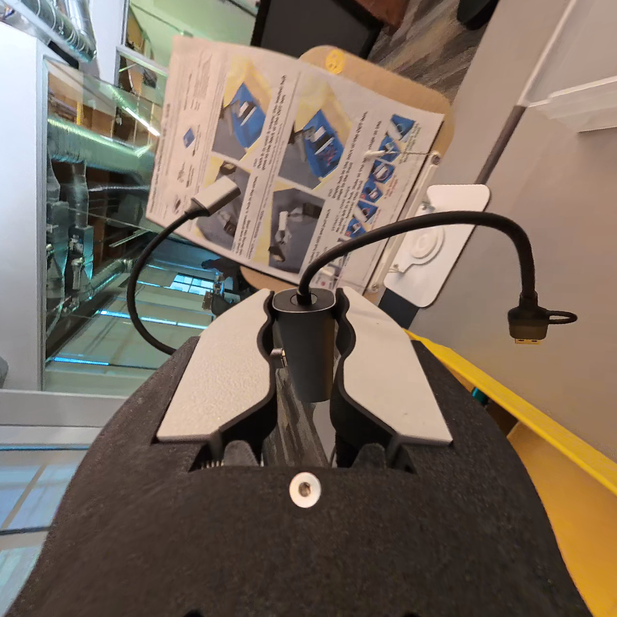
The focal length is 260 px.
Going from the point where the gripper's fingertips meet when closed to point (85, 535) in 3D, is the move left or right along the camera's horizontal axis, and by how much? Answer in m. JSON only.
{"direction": "left", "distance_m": 0.038}

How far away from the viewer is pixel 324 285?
17.07 inches

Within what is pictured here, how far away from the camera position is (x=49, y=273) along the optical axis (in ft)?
9.333

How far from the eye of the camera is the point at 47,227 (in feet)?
8.887

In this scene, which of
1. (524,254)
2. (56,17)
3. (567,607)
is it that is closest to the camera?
(567,607)

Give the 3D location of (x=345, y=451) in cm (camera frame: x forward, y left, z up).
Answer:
(52.3, -7.5, -29.0)

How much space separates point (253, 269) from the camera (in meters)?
0.435

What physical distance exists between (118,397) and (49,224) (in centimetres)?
197.1

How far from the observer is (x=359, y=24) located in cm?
69.4

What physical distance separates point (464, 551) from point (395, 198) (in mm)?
404

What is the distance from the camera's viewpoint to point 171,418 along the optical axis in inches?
2.57

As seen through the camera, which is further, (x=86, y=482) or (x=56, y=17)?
(x=56, y=17)

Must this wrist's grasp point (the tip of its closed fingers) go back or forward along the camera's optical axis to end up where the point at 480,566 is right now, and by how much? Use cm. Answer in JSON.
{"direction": "back", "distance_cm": 10.3}

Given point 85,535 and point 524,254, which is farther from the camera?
point 524,254

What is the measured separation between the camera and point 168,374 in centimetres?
7.8

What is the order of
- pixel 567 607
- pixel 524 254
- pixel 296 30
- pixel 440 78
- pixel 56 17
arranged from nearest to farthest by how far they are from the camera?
pixel 567 607
pixel 524 254
pixel 296 30
pixel 440 78
pixel 56 17

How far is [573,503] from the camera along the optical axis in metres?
0.266

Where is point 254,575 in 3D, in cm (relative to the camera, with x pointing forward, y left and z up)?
(4.0, 0.8, -4.1)

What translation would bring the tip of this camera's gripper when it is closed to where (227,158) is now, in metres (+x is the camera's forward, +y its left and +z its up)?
(0.252, 0.124, 0.222)

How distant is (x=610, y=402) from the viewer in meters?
0.258

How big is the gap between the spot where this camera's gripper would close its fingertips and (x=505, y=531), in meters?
0.115

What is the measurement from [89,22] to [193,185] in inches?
136.24

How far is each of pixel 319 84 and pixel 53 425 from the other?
3.783 meters

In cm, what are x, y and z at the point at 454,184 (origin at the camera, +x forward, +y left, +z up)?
(48.7, -27.5, 23.3)

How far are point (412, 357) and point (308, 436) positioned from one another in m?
2.476

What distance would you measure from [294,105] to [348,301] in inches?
14.45
